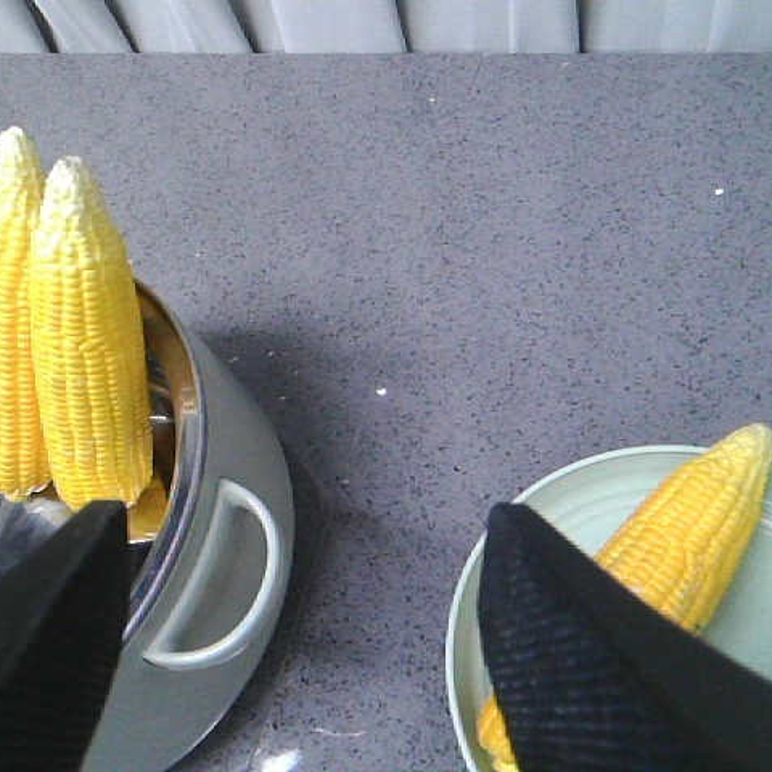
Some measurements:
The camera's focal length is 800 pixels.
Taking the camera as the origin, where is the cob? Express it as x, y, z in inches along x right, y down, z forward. [5.8, 3.0, 12.6]
